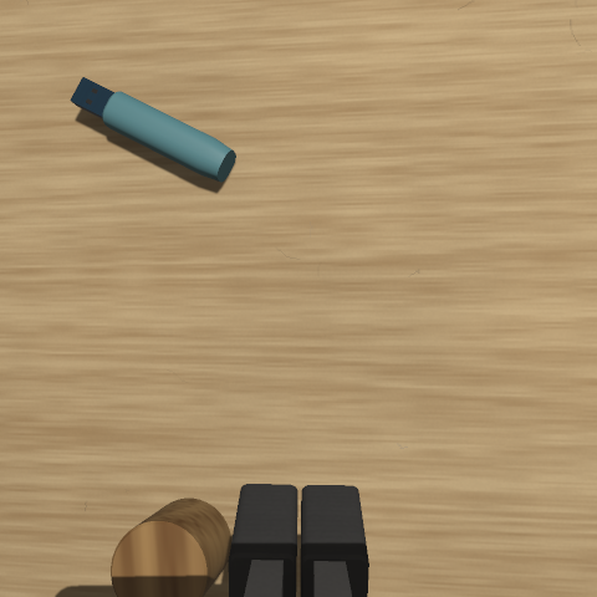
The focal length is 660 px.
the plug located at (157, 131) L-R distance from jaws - left: 4.1 centimetres
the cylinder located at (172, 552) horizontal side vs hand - left
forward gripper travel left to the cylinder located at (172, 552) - 3.1 centimetres
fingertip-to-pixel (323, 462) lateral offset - right: 0.6 centimetres
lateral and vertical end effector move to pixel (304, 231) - right: 0.1 centimetres / up: 3.8 centimetres
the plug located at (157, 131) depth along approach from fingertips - 8.6 centimetres
